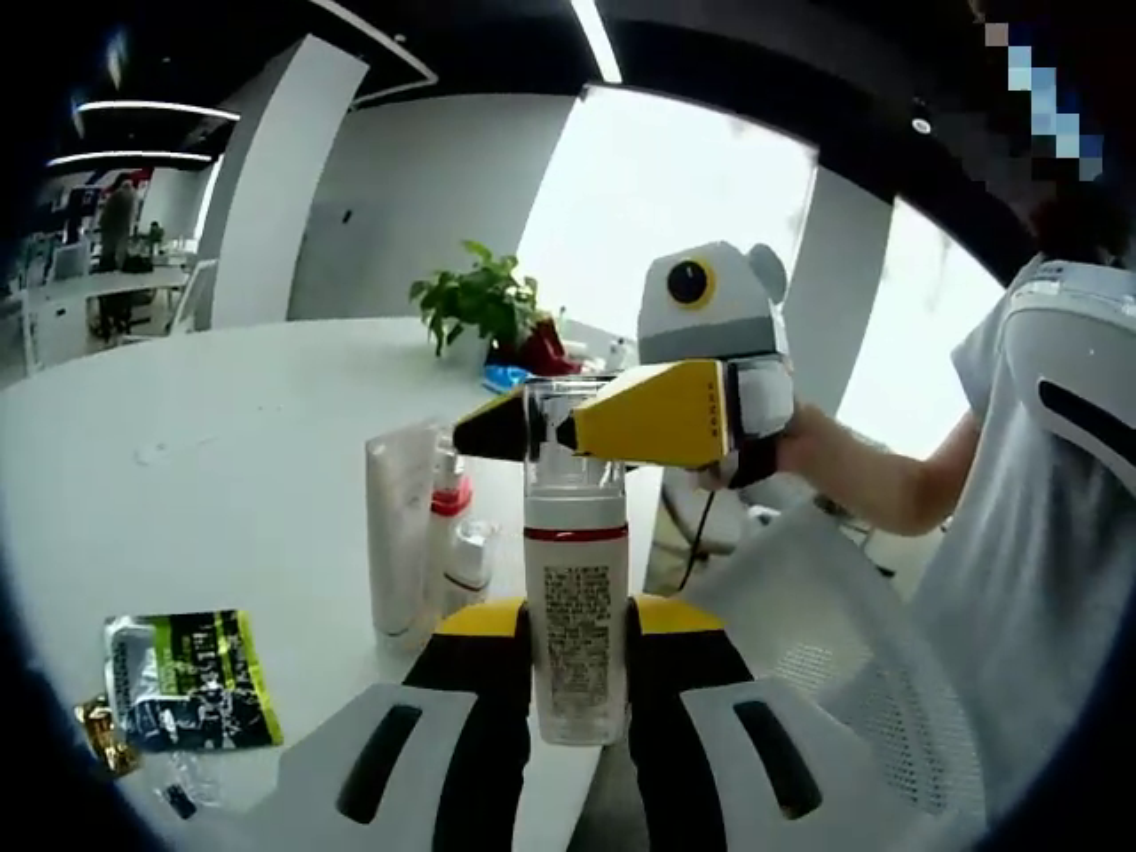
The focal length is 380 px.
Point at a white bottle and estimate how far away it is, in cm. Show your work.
Location: (574, 492)
Opposite edges: (526, 561), (627, 561)
Apparent size = 627 − 526 = 101 px
Actual size ≈ 2.6 cm
Depth = focal length × actual size / apparent size = 380 × 2.6 / 101 = 9.8 cm
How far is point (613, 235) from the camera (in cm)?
224.4
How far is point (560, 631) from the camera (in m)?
0.091
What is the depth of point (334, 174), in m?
2.350
